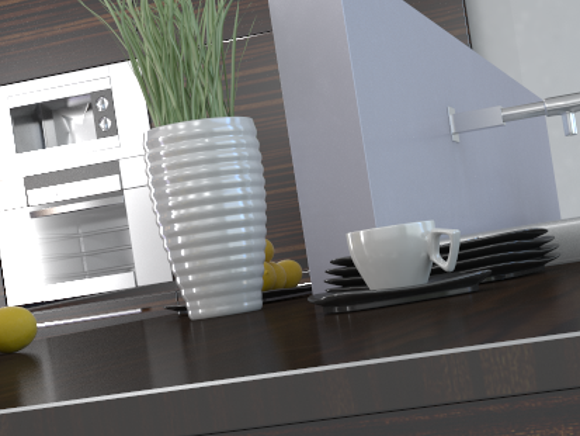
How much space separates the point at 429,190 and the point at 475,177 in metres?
0.44

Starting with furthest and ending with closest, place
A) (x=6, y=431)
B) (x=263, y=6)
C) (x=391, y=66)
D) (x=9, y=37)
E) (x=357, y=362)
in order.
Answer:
(x=9, y=37), (x=263, y=6), (x=391, y=66), (x=6, y=431), (x=357, y=362)

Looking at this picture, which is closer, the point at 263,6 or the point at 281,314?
the point at 281,314

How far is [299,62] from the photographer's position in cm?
165

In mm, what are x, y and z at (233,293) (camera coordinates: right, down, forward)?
(-70, 95, 1580)

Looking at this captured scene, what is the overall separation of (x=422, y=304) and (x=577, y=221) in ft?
2.07

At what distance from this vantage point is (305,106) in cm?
165

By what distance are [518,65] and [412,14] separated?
9.78ft

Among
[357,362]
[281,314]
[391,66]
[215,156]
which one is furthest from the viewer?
[391,66]

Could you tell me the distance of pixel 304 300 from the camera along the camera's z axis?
1767 mm

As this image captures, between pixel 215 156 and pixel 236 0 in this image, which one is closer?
pixel 215 156

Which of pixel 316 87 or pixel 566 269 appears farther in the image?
pixel 316 87

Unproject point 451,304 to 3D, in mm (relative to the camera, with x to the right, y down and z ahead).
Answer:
(115, 61, 878)

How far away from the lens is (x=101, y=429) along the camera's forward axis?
1.74ft

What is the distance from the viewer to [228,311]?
5.18ft

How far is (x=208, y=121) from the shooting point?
1566mm

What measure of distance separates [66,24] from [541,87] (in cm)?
206

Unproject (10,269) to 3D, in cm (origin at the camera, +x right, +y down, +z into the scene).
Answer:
(-121, 23, 559)

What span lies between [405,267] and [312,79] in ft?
2.08

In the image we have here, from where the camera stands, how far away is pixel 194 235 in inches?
61.7

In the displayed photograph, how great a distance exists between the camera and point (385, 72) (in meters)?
1.80

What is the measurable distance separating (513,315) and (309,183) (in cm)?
102

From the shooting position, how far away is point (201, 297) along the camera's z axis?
1.58 m
